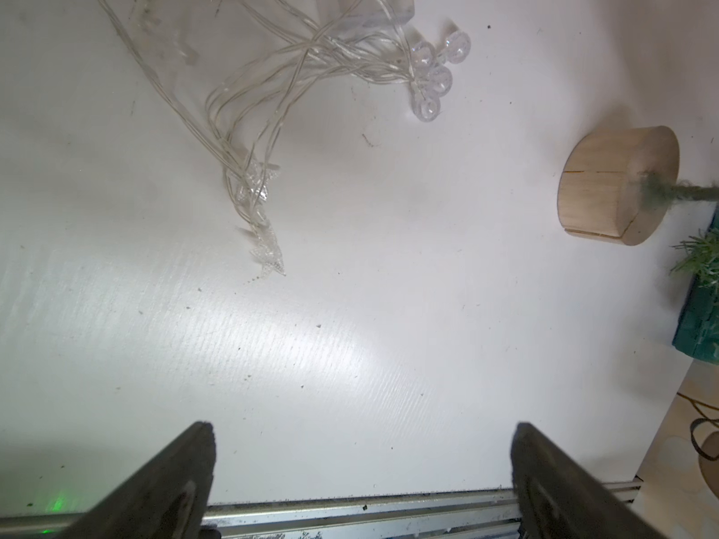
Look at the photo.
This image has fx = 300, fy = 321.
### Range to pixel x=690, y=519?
54.8 centimetres

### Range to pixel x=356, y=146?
19.0 centimetres

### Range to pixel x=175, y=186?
15.6 centimetres

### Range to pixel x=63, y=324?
15.1 centimetres

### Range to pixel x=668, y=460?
59.0 centimetres

